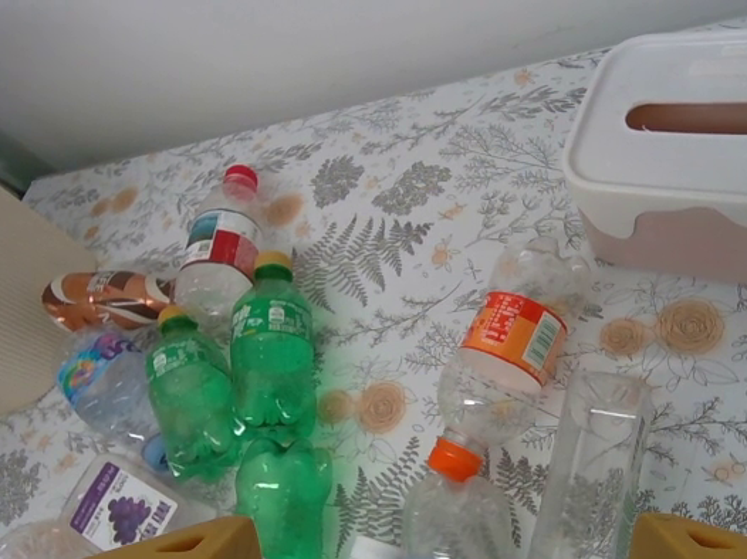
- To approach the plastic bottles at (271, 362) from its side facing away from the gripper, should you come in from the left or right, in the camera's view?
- Left
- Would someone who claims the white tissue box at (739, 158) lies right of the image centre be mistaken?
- No
